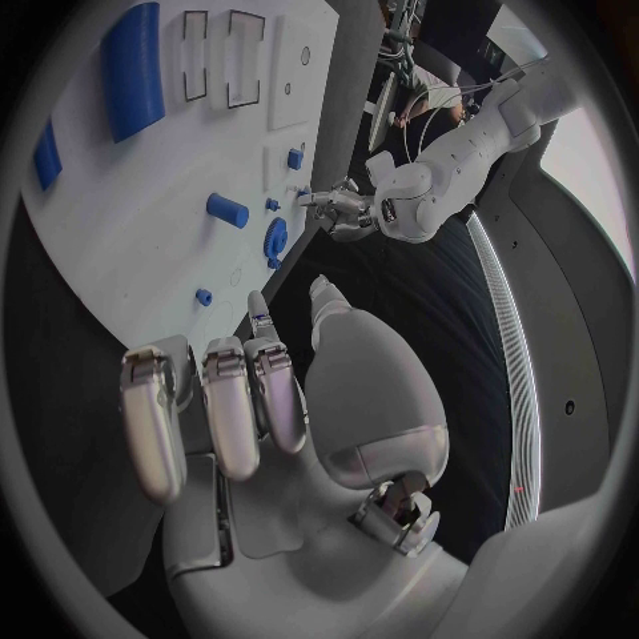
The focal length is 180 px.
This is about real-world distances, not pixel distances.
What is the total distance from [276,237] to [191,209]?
0.175m

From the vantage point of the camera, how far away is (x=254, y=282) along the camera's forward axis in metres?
0.292

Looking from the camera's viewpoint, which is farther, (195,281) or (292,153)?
(292,153)

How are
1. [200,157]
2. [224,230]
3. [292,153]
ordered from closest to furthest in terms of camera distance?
1. [200,157]
2. [224,230]
3. [292,153]

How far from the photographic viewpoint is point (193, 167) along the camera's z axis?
102 mm

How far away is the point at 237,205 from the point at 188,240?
0.161 feet

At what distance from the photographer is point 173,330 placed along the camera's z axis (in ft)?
0.465

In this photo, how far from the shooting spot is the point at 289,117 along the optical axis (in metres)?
0.177

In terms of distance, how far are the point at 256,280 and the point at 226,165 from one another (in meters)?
0.173

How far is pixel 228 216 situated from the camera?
126mm

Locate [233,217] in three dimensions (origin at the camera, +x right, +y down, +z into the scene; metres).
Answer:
(-0.064, -0.064, 0.125)

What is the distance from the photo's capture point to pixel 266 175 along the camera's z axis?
0.197 meters

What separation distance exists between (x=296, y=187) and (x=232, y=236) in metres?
0.170

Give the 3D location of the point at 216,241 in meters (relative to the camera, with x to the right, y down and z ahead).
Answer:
(-0.100, -0.063, 0.162)

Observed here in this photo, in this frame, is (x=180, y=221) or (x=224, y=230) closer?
(x=180, y=221)

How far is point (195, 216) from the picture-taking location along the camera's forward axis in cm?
12.2

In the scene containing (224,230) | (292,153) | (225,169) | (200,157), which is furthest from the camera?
(292,153)

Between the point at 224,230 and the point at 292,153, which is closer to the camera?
the point at 224,230

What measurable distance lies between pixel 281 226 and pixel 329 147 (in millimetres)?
266

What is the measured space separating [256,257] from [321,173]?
298 millimetres

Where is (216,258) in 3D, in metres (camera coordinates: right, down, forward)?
(-0.105, -0.052, 0.173)

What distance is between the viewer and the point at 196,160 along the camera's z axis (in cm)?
10.1

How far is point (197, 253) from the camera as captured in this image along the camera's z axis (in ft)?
0.465
